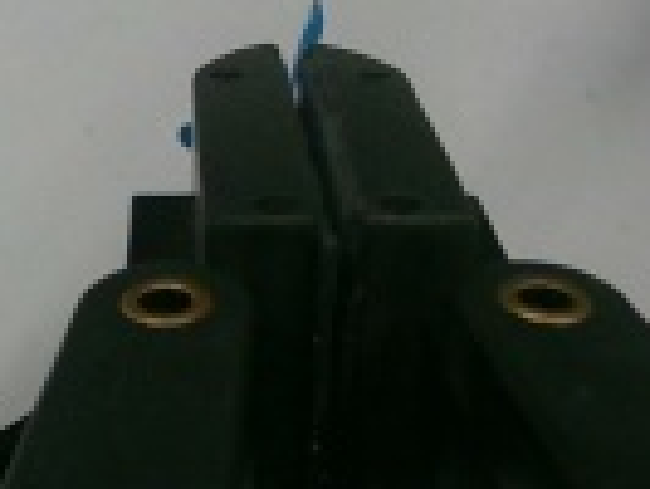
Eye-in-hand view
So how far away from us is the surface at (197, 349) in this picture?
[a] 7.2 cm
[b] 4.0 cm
a
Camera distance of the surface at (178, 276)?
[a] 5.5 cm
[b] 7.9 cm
b
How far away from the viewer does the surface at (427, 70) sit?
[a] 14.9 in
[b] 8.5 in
b
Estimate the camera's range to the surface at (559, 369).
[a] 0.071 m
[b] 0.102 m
a
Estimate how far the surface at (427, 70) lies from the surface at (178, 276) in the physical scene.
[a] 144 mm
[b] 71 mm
a
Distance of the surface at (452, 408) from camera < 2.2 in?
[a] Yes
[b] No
b
